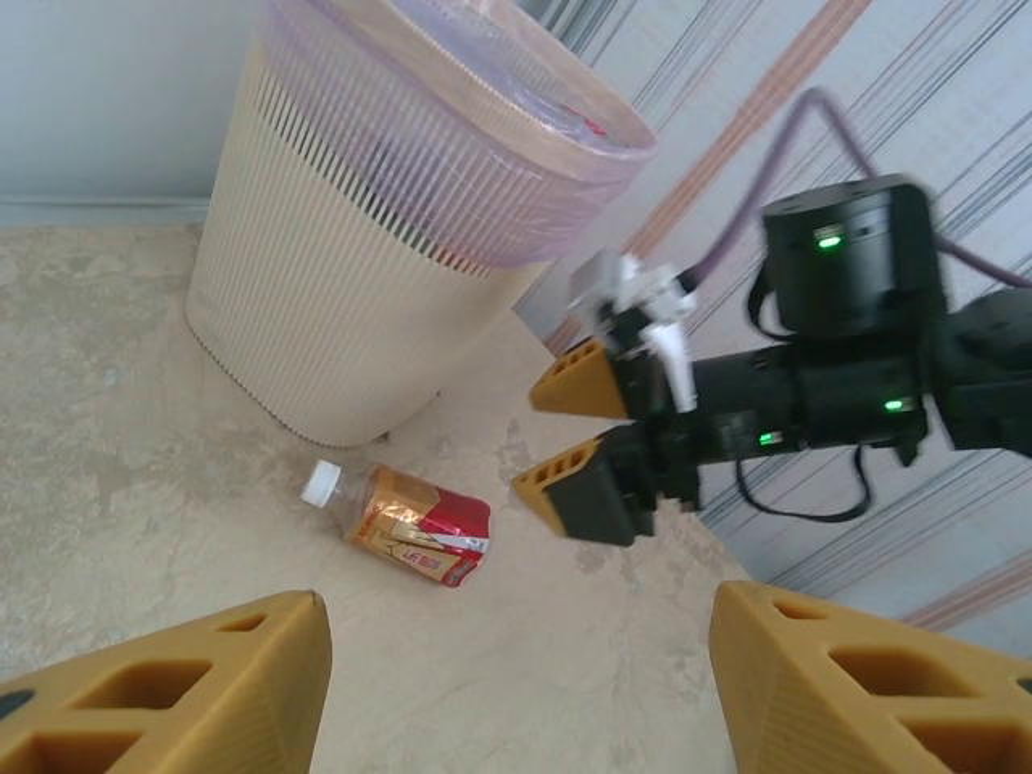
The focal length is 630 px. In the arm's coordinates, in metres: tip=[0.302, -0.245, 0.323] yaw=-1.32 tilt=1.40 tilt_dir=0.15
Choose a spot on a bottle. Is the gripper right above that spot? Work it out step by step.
Bottle: pixel (400, 516)
Where the gripper would land: below the picture
Offset right in the picture ≈ 0.063 m
Offset up in the picture ≈ 0.227 m
Picture right, in the arm's axes = (cos(yaw), sin(yaw)) = (cos(-1.32), sin(-1.32)) = (0.248, -0.969)
Picture up, in the arm's axes = (-sin(yaw), cos(yaw)) = (0.969, 0.248)
Move = offset right × picture right + offset up × picture up = 0.063 × (0.248, -0.969) + 0.227 × (0.969, 0.248) = (0.236, -0.005) m
New position = tip + move = (0.302, -0.245) + (0.236, -0.005) = (0.538, -0.250) m
Distance to move = √(0.236² + (-0.005)²) = 0.236 m
Lined up (within 0.02 m)? 0.236 ≥ 0.02, so no
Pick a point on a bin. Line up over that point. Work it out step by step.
Bin: pixel (381, 242)
Where the gripper would land: below the picture
Offset right in the picture ≈ -0.029 m
Offset up in the picture ≈ 0.294 m
Picture right, in the arm's axes = (cos(yaw), sin(yaw)) = (cos(-1.32), sin(-1.32)) = (0.248, -0.969)
Picture up, in the arm's axes = (-sin(yaw), cos(yaw)) = (0.969, 0.248)
Move = offset right × picture right + offset up × picture up = -0.029 × (0.248, -0.969) + 0.294 × (0.969, 0.248) = (0.278, 0.101) m
New position = tip + move = (0.302, -0.245) + (0.278, 0.101) = (0.580, -0.144) m
Distance to move = √(0.278² + 0.101²) = 0.296 m
Lined up to begin with (within 0.02 m)? 0.296 ≥ 0.02, so no
